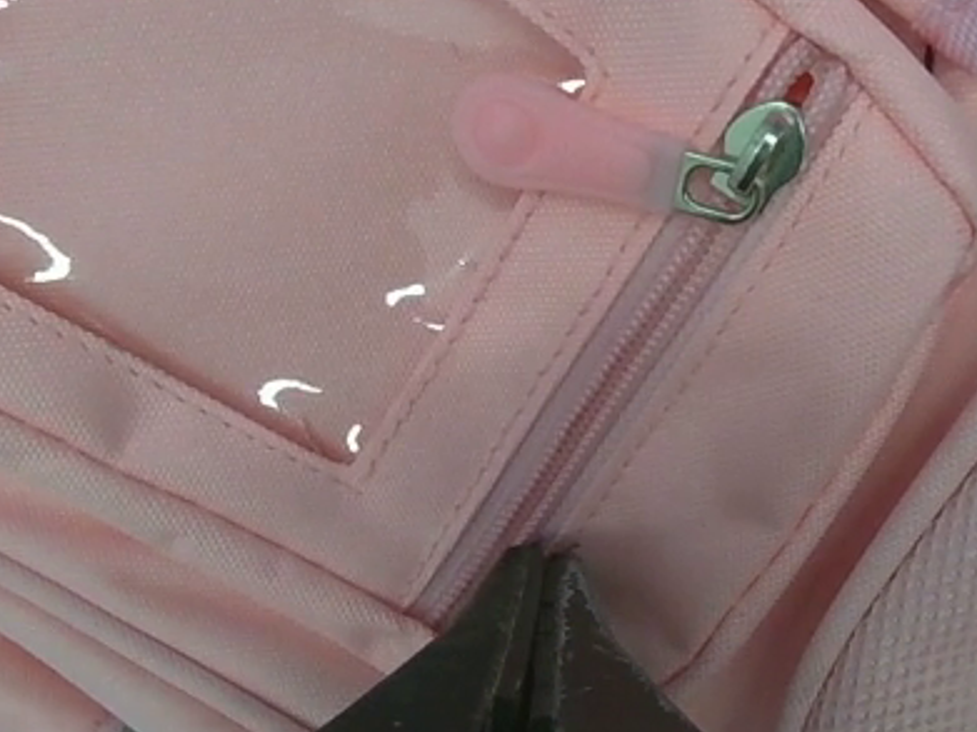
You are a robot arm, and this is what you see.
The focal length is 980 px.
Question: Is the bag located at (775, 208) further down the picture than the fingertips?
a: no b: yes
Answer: a

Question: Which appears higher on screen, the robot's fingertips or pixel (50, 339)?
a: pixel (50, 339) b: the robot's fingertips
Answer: a

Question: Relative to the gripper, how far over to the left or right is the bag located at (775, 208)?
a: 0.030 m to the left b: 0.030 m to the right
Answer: b

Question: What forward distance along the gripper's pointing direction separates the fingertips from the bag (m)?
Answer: 0.017 m

